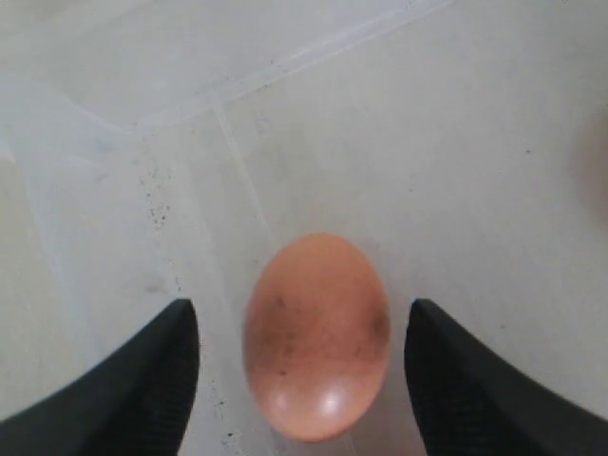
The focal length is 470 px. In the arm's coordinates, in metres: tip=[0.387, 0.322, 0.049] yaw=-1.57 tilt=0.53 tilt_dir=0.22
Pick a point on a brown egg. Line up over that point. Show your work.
Brown egg: at (315, 399)
Where the gripper would land: (314, 318)
Offset right in the picture ≈ 0.004 m
Offset up in the picture ≈ -0.015 m
Picture right, in the arm's axes = (cos(yaw), sin(yaw)) = (cos(-1.57), sin(-1.57)) = (0.001, -1.000)
Picture up, in the arm's axes = (-sin(yaw), cos(yaw)) = (1.000, 0.001)
Move = offset right × picture right + offset up × picture up = 0.004 × (0.001, -1.000) + (-0.015) × (1.000, 0.001) = (-0.015, -0.004) m
Target = tip + move = (0.387, 0.322) + (-0.015, -0.004) = (0.372, 0.318) m
Length of the move = √((-0.015)² + (-0.004)²) = 0.016 m
Lined up to begin with (within 0.02 m)? 0.016 < 0.02, so yes
